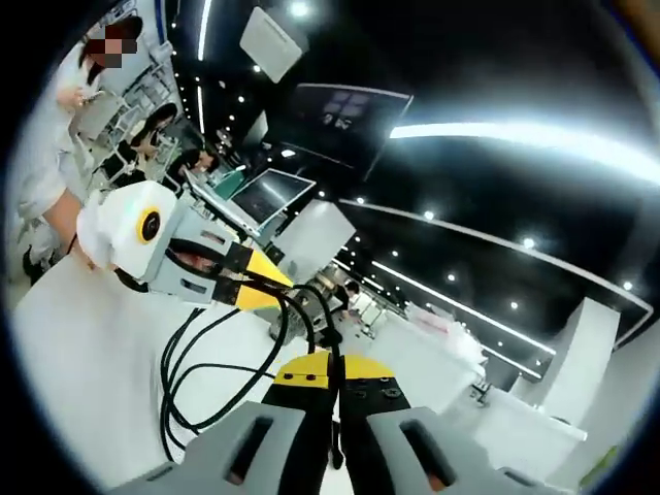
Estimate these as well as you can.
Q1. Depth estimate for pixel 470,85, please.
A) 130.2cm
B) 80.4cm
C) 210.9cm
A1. A

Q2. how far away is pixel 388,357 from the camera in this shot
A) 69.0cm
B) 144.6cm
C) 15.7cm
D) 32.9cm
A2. A

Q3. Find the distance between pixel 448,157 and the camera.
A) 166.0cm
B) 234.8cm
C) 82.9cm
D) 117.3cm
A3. B

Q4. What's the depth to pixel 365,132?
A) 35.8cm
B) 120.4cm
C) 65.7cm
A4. C

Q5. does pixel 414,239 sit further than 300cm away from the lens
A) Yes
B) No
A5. A

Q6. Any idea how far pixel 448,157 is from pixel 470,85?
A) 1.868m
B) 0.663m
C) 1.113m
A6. C

